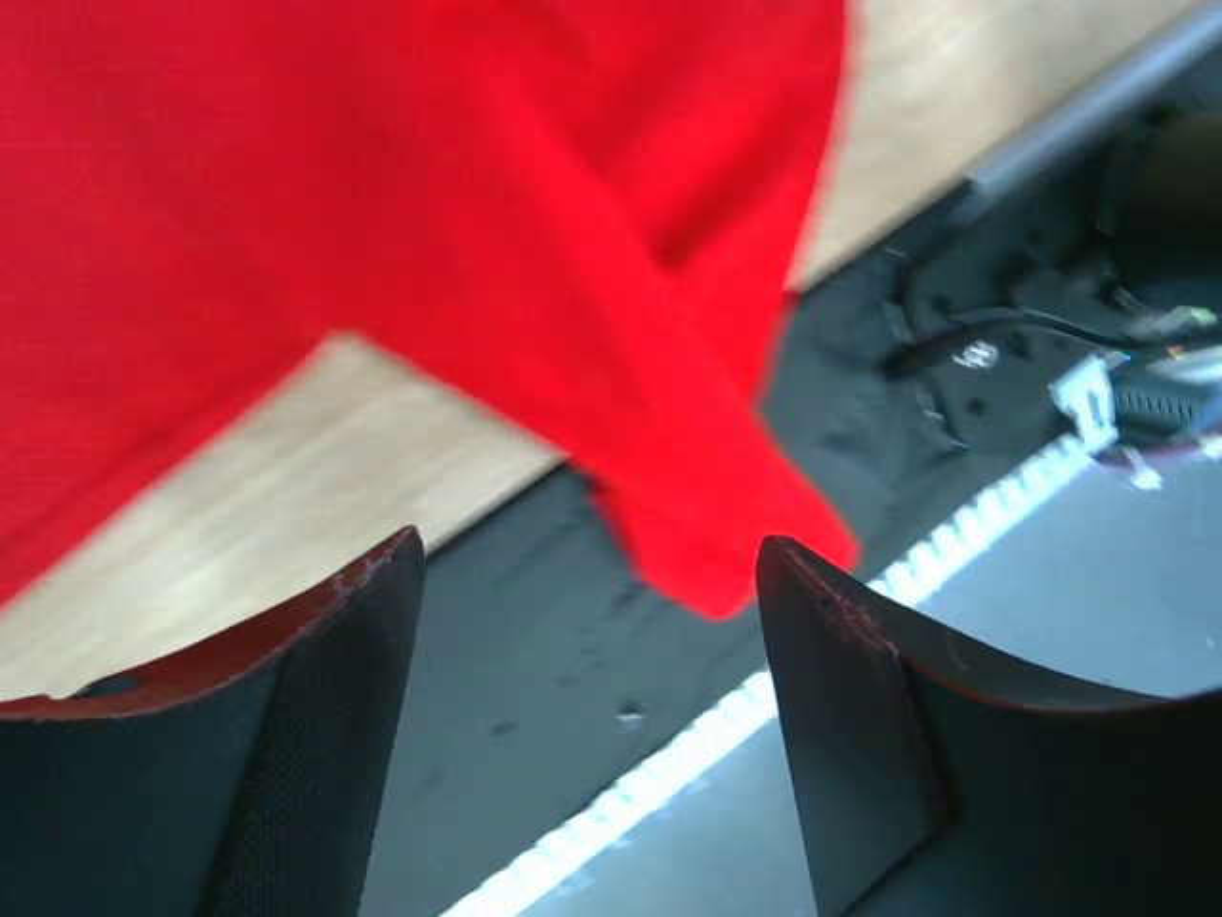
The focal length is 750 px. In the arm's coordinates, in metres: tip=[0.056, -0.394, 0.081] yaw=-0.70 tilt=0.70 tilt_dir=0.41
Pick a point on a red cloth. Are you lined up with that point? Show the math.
Red cloth: at (548, 195)
Going straight down, the gripper lands at: (510, 467)
Error right in the picture ≈ 0.008 m
Error up in the picture ≈ 0.072 m
Picture right, in the arm's axes = (cos(yaw), sin(yaw)) = (cos(-0.70), sin(-0.70)) = (0.765, -0.644)
Picture up, in the arm's axes = (-sin(yaw), cos(yaw)) = (0.644, 0.765)
Move = error right × picture right + error up × picture up = 0.008 × (0.765, -0.644) + 0.072 × (0.644, 0.765) = (0.052, 0.050) m
New position = tip + move = (0.056, -0.394) + (0.052, 0.050) = (0.108, -0.344) m
Length of the move = √(0.052² + 0.050²) = 0.072 m
Lined up (within 0.02 m)? 0.072 ≥ 0.02, so no
